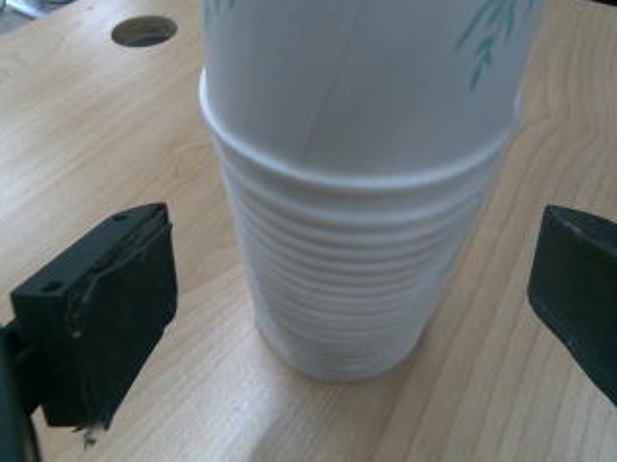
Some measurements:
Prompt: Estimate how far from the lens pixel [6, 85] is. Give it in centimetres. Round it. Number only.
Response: 28

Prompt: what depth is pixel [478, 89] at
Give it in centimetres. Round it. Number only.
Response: 7

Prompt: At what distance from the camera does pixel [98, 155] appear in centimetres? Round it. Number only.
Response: 24

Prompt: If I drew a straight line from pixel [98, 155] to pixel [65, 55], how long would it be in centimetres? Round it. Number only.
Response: 12

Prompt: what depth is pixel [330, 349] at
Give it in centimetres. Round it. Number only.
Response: 14

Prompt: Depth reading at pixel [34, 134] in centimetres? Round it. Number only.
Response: 25

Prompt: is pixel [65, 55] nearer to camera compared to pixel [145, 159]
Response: no

